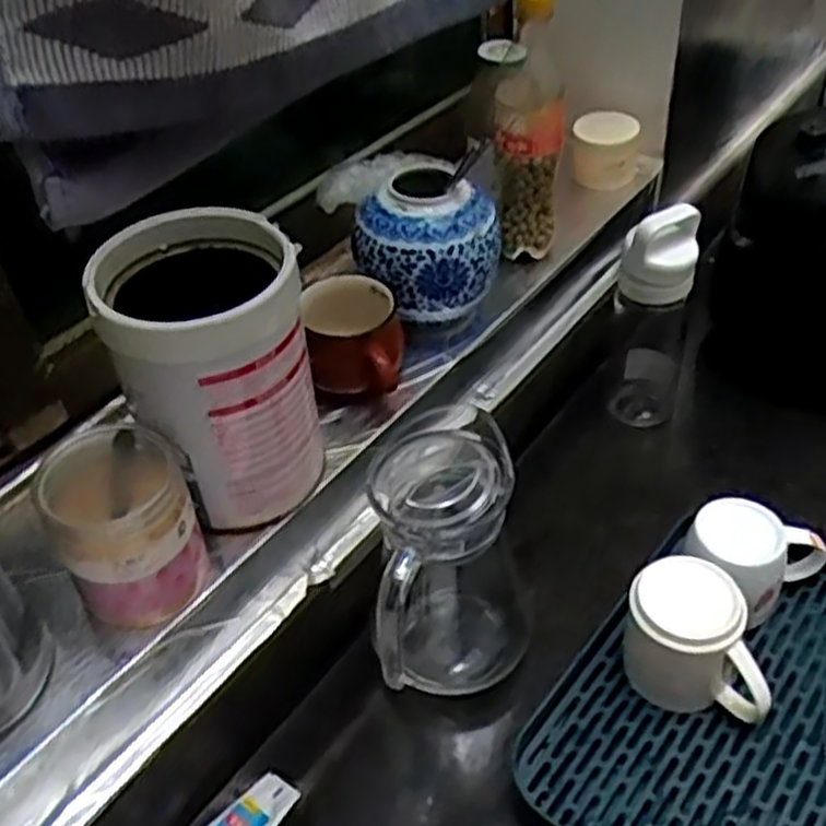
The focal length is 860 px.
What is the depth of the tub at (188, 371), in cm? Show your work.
Edges: (219, 207), (219, 532)
Physical span ~ 22.1 cm
Span in pixels = 532 - 207 = 325 px
Depth = focal length * physical span / span in pixels = 860 * 22.1 / 325 = 58.5 cm
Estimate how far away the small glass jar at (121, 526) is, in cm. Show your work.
Edges: (87, 430), (162, 623)
Physical span ~ 13.2 cm
Span in pixels = sqrt((162 - 87)**2 + (623 - 430)**2) = 207 px
Depth = focal length * physical span / span in pixels = 860 * 13.2 / 207 = 54.8 cm
